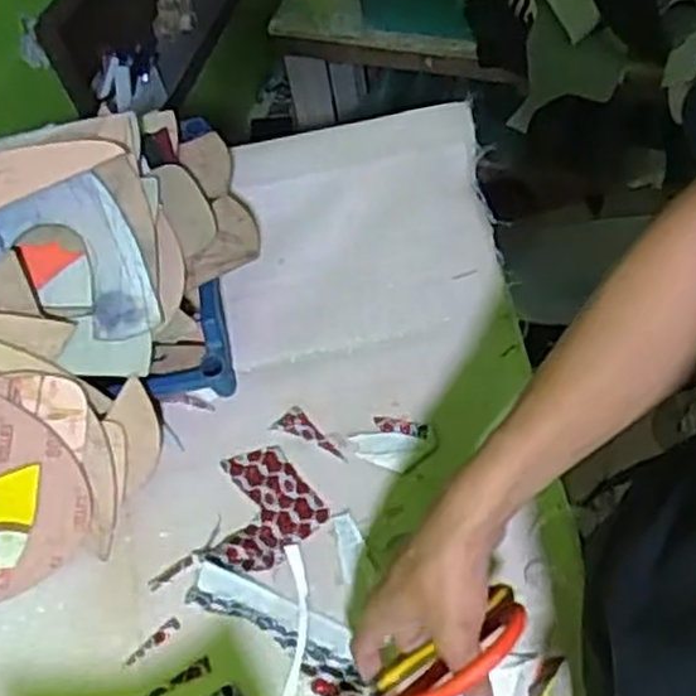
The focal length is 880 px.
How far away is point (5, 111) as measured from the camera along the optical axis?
3.717 ft

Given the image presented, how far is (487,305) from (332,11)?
0.511 meters

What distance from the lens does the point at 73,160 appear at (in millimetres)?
684

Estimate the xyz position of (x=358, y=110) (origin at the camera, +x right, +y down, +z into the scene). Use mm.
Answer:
(20, -425, 1541)

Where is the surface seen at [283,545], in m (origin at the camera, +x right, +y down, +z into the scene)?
(-0.047, 0.147, 0.702)

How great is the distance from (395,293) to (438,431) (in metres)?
0.144

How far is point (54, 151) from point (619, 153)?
1.095m

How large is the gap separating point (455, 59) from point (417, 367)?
0.529m

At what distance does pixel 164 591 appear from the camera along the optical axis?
2.285 feet

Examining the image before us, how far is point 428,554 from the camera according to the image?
20.83 inches

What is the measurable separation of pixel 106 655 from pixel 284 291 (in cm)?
31.7

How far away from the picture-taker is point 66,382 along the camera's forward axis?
27.07 inches

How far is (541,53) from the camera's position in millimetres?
1013

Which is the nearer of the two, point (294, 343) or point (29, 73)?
point (294, 343)

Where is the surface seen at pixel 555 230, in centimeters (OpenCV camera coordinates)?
(41.7, -23.7, 172.6)

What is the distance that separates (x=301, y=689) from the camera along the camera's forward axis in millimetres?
652

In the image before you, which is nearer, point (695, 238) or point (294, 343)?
point (695, 238)

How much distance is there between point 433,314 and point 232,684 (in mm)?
326

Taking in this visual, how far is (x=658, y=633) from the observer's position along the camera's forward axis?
0.388m

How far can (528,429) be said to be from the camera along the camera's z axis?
0.492 meters

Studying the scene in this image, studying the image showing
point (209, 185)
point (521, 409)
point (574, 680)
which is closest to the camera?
point (521, 409)

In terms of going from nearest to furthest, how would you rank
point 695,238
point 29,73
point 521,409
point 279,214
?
point 695,238
point 521,409
point 279,214
point 29,73

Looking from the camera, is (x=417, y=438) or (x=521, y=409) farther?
(x=417, y=438)
